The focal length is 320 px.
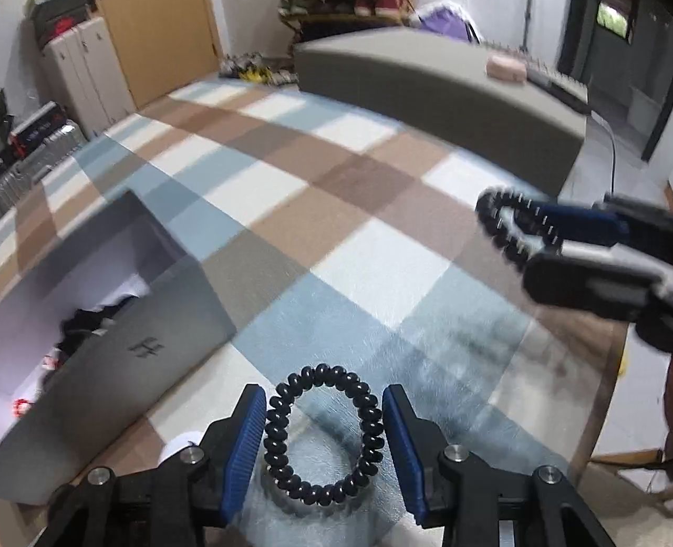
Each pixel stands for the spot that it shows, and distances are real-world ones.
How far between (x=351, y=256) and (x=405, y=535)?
0.16 metres

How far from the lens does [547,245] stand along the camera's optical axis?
0.12m

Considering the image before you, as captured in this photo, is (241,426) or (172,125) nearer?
(241,426)

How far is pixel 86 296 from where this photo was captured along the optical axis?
17.0 centimetres

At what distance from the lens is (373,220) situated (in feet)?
0.73

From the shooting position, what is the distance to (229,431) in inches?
3.19

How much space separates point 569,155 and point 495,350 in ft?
0.89

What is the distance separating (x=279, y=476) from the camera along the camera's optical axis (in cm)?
10.2

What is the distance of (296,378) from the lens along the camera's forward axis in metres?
0.12

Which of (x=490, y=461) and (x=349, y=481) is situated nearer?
(x=349, y=481)

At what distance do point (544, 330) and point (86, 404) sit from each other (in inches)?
9.83

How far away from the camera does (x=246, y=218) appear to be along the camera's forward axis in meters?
0.23

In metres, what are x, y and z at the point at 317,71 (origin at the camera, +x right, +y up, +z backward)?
(-0.025, 0.310, -0.423)

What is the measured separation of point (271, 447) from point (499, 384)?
0.391 feet

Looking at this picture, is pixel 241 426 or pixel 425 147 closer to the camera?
pixel 241 426

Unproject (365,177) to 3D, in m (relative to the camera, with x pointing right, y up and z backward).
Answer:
(0.024, 0.078, -0.255)

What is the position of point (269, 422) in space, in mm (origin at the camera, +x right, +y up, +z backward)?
(-26, -57, -115)

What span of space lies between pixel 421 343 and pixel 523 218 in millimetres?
83

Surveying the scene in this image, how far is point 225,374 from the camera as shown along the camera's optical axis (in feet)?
0.51

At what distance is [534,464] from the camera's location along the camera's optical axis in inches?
4.70

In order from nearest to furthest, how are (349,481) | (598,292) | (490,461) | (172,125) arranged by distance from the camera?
(598,292) → (349,481) → (490,461) → (172,125)

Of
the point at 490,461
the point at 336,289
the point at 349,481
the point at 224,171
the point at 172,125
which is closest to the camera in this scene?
the point at 349,481
